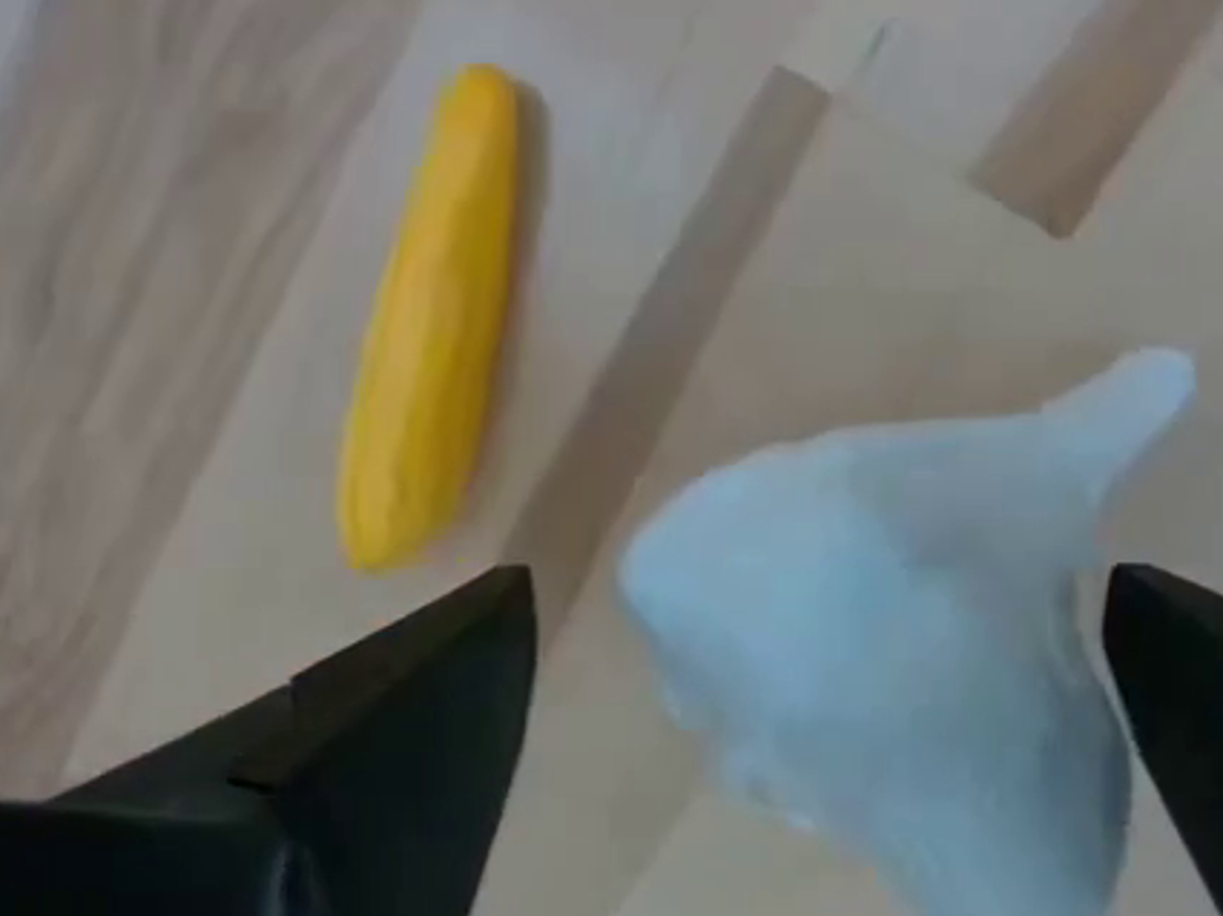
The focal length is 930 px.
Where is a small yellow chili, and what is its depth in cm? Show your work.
Location: (434, 314)
Edges: (383, 569), (501, 69)
Apparent size = √((501 − 383)² + (569 − 69)²) = 514 px
True size ≈ 6.5 cm
Depth = focal length × true size / apparent size = 930 × 6.5 / 514 = 11.8 cm
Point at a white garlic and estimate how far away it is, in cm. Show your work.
Location: (882, 659)
Edges: (620, 583), (1091, 656)
Apparent size = √((1091 − 620)² + (656 − 583)²) = 477 px
True size ≈ 4.7 cm
Depth = focal length × true size / apparent size = 930 × 4.7 / 477 = 9.2 cm
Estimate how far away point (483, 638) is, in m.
0.089
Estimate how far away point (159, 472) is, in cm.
13.5
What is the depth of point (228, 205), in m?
0.126
